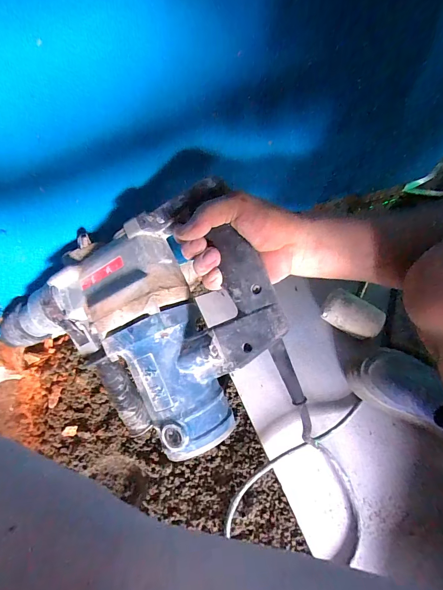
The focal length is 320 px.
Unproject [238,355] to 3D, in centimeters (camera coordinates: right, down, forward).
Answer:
(1.6, 5.8, 30.3)

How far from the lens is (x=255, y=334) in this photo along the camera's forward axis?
29.4cm

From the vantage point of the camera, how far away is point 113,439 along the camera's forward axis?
50.5 cm

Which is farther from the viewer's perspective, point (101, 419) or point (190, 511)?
point (101, 419)

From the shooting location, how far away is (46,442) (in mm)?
488

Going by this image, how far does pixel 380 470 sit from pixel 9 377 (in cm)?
60.8

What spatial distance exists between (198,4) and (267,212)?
0.543ft

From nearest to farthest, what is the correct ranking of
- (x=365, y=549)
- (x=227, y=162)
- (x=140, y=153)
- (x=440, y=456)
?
(x=140, y=153)
(x=227, y=162)
(x=365, y=549)
(x=440, y=456)

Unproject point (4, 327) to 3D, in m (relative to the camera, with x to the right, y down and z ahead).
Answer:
(-0.280, 0.042, 0.402)

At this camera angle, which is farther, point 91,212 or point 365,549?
point 365,549

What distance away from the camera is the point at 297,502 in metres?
0.49

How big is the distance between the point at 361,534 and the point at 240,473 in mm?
185

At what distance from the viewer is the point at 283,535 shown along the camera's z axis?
46.2 centimetres

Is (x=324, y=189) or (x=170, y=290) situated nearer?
(x=170, y=290)

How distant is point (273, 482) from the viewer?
19.59 inches

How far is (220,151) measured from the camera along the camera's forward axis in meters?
0.36

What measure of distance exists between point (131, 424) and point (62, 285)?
0.622 feet

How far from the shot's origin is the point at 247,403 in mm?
539

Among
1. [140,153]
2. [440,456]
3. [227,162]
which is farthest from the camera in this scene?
[440,456]

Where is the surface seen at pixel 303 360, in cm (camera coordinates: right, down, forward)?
(15.0, 12.0, 58.4)

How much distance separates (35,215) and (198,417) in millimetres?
269

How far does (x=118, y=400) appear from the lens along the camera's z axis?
395mm

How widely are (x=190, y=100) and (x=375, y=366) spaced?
497 millimetres
